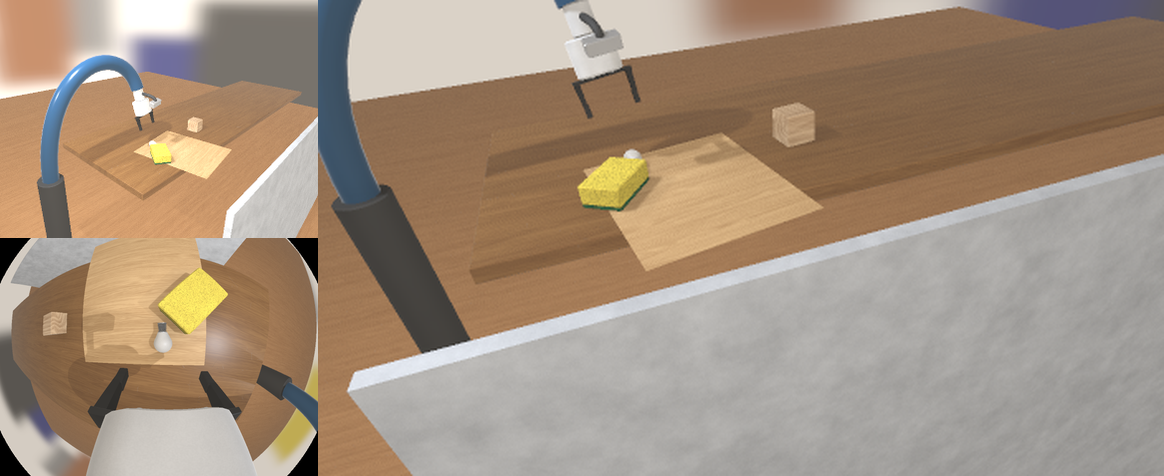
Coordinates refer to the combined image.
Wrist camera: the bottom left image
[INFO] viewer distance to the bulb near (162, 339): 7.0 inches.
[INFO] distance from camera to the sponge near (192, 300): 6.0 inches.
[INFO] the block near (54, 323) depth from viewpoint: 7.1 inches.
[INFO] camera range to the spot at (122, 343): 8.7 inches.
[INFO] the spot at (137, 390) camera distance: 9.4 inches.
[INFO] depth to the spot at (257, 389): 44.2 inches.
